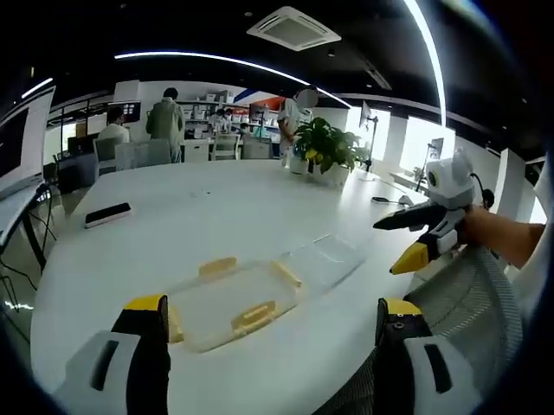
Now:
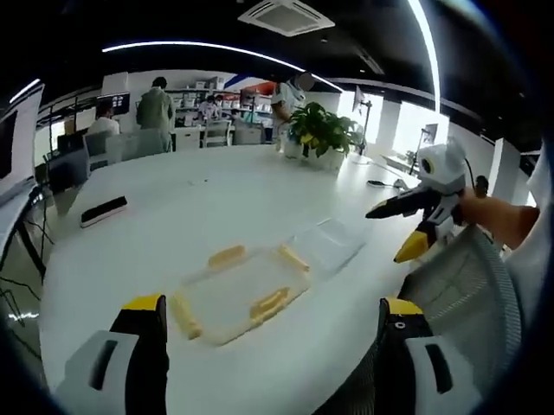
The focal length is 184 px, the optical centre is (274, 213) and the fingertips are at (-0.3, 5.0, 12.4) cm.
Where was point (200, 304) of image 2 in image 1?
[186, 311]
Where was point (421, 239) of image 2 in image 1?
[421, 251]
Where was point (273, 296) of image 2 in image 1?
[257, 308]
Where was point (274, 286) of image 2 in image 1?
[262, 299]
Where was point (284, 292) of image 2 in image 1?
[271, 306]
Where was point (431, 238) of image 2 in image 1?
[432, 250]
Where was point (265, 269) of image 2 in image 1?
[255, 282]
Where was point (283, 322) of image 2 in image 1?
[271, 335]
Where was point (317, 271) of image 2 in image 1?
[310, 286]
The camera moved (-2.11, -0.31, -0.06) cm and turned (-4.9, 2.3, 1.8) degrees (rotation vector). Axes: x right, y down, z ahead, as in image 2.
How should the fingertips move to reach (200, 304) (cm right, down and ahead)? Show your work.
In image 1: (186, 311)
Lens distortion: too large to triangulate
Depth by eye ~ 20.1 cm
Right of the camera ~ -9.6 cm
Down from the camera ~ 11.7 cm
From the fingertips = (right, down, depth) - fingertips = (-9.6, 11.7, 20.1) - (-0.3, 5.0, 12.4) = (-9.3, 6.7, 7.7) cm
Is that point where the fingertips would close? no
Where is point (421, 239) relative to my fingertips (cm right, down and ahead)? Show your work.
In image 1: (421, 251)
Lens distortion: too large to triangulate
Depth by eye ~ 16.8 cm
Right of the camera ~ 17.8 cm
Down from the camera ~ 3.2 cm
From the fingertips = (right, down, depth) - fingertips = (17.8, 3.2, 16.8) - (-0.3, 5.0, 12.4) = (18.1, -1.8, 4.4) cm
Is that point where the fingertips would close? no
